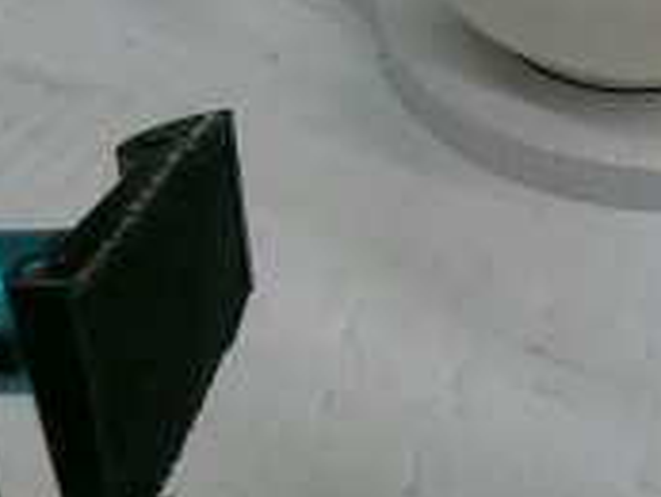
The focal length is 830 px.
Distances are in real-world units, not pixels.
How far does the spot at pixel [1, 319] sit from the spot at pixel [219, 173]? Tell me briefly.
31 millimetres or so.

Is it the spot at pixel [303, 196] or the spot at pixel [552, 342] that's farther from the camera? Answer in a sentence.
It's the spot at pixel [303, 196].

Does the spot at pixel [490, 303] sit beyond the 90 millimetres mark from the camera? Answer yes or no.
Yes

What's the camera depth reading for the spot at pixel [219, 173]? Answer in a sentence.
It's roughly 105 millimetres from the lens.

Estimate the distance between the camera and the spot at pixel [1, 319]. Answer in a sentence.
It's about 85 millimetres away.

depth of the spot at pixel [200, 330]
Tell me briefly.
About 99 millimetres.

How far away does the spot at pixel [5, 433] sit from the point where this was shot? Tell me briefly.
Roughly 188 millimetres.

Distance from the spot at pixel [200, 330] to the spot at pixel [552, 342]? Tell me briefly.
Straight line: 109 millimetres.

